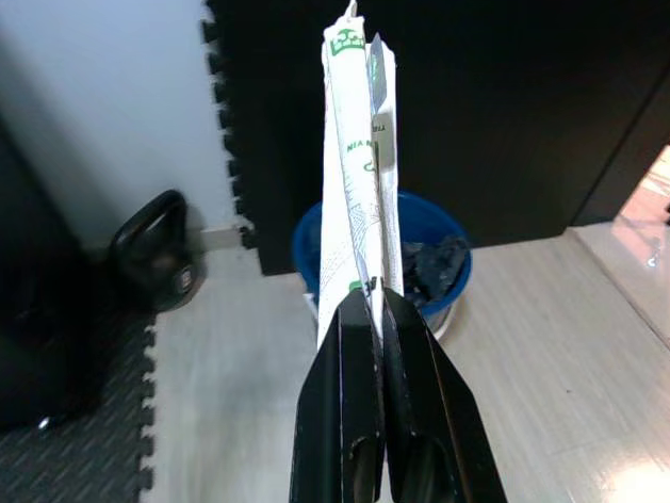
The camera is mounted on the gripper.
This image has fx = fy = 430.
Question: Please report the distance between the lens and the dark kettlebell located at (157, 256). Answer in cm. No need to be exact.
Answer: 90 cm

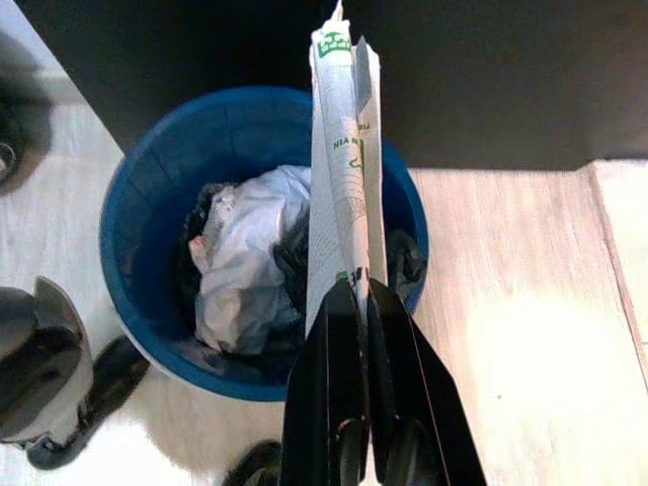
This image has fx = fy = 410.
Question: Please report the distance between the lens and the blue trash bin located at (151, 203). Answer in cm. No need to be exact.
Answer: 44 cm

